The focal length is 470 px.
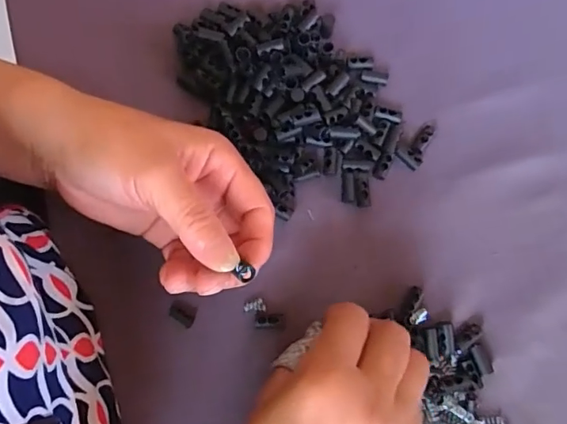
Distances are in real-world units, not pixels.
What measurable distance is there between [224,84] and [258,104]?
0.027 metres

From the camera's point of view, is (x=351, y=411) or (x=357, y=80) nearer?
(x=351, y=411)

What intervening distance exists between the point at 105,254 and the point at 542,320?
0.938 feet

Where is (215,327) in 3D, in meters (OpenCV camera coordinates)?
(-0.042, 0.073, 0.298)

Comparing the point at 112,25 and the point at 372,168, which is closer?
the point at 372,168

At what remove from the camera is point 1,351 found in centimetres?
18.5

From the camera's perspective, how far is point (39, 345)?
21.0cm

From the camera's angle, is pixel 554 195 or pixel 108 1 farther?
pixel 108 1

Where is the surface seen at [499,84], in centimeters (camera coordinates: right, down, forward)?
(15.0, -8.9, 33.0)

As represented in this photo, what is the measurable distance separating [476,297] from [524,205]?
70 mm

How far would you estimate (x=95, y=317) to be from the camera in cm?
29.8

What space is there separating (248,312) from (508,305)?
0.164 metres

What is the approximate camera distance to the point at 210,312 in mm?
301

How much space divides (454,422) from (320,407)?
11.8 cm

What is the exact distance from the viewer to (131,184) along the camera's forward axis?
22.2 cm

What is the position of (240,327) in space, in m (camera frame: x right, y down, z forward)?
(-0.027, 0.072, 0.296)

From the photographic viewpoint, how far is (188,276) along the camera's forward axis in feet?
0.791

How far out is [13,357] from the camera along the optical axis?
0.191 meters

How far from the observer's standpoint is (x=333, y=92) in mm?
312

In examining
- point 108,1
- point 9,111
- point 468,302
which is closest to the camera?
point 9,111

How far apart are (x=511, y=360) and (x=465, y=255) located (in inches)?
2.72

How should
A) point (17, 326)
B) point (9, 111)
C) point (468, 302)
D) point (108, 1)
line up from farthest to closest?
point (108, 1) → point (468, 302) → point (9, 111) → point (17, 326)

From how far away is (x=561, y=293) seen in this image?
0.986 ft
